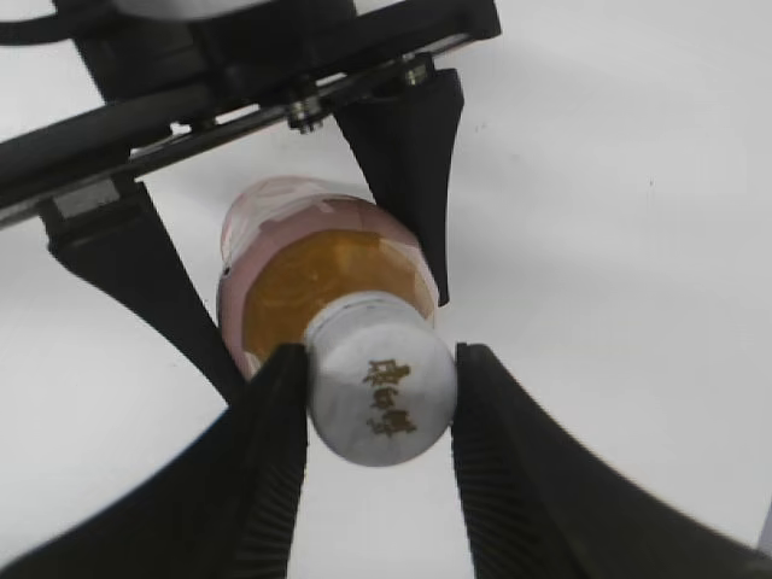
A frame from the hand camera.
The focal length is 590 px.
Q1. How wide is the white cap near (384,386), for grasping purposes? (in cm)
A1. 2.7 centimeters

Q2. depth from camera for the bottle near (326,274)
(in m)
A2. 0.144 meters

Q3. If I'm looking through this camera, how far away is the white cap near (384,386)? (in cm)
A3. 11.1 centimeters

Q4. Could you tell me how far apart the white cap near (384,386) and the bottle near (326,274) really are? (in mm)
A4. 42 millimeters

